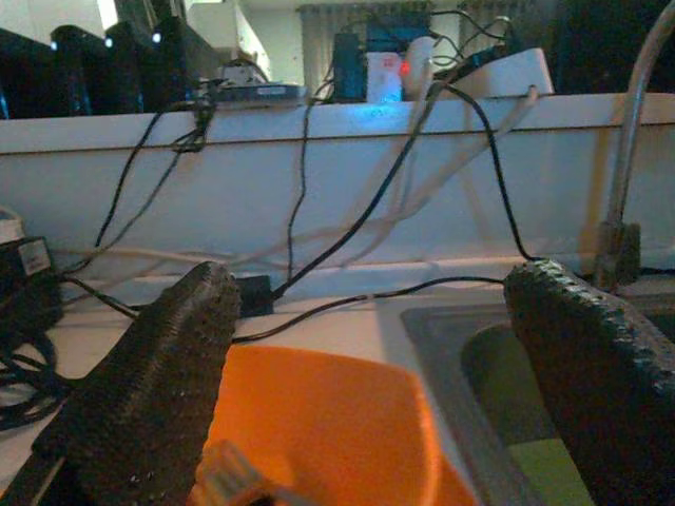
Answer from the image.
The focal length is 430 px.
Q1. Let me know the depth of the surface at (563, 138). Measure in centimeters. Number only.
A1. 50

Q2. Work out how far the faucet at (633, 138) is from the camera's viewpoint. Measure in centimeters. Number only.
A2. 46

Q3. How far away does the surface at (205, 485) sit from the point where this was shot? Measure in centimeters. Number only.
A3. 24

Q4. Estimate how far from the lens the surface at (520, 65) is. Measure in centimeters. Number only.
A4. 46

Q5. Where along the depth axis is the surface at (42, 371), counting from the camera? Measure in centimeters. Number only.
A5. 36

Q6. Report the depth value at the surface at (541, 363). Measure in centimeters. Number only.
A6. 9

Q7. What is the depth value of the surface at (504, 212)? Measure in centimeters. Number only.
A7. 53

Q8. What is the true 3D distance from the faucet at (633, 138) to the surface at (504, 212)? Measure in centimeters. Number only.
A8. 15

